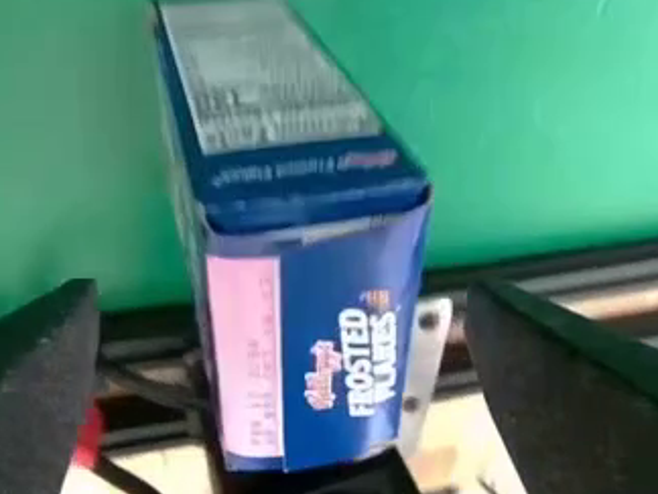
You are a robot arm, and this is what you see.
1. What's the depth of the point at (443,84) in this frame? Tell me briefly.
Depth: 0.251 metres.
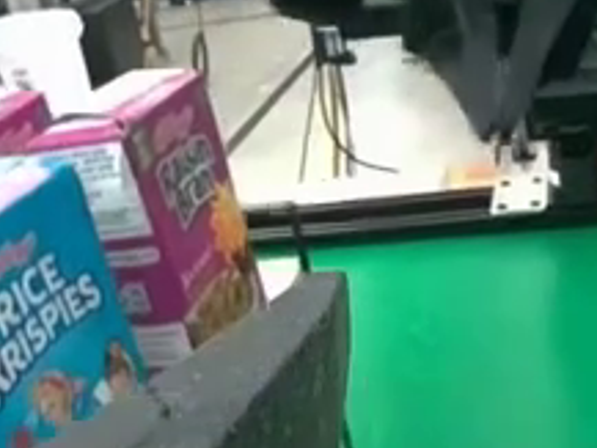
2. What's the depth of the point at (309,234) in this frame? Tell me briefly.
Depth: 0.840 metres.
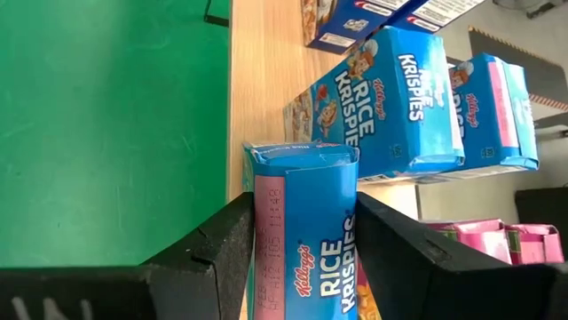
3. What's the depth of the point at (166,263) in this frame? Tell me briefly.
Depth: 0.058 metres.
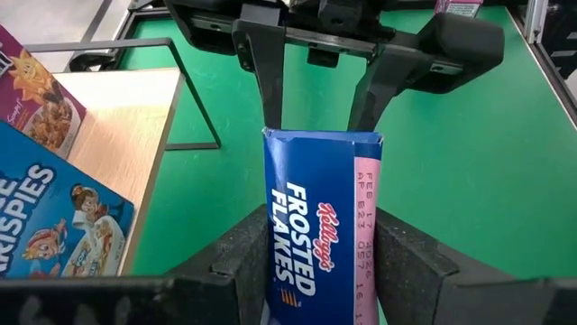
4. What's the depth of the point at (237,85) in this frame? Tell me briefly.
Depth: 0.485 metres.
